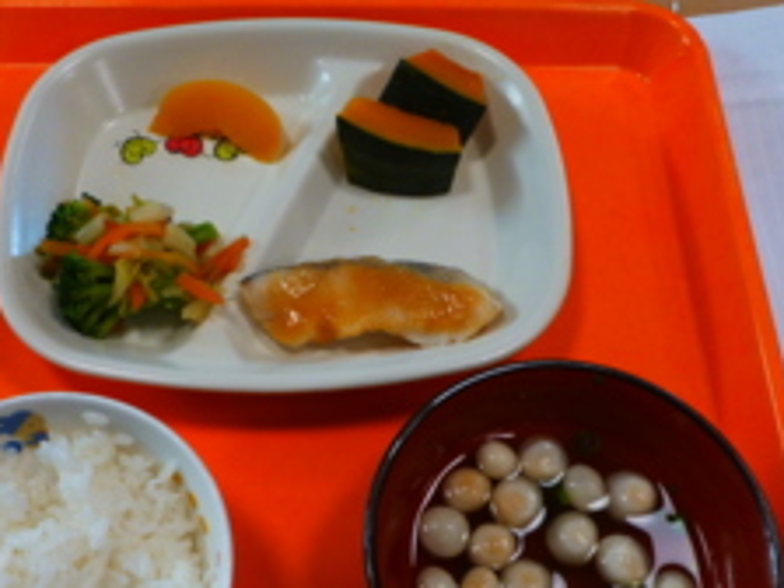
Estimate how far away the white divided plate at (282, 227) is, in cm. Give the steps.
Edge pixels: (0, 210), (569, 210)
Actual size ≈ 23.0 cm
Size in the image = 569 − 0 = 569 px
Focal length ≈ 850 px
Distance from the camera = focal length × actual size ÷ size in the image = 850 × 23.0 ÷ 569 = 34.4 cm
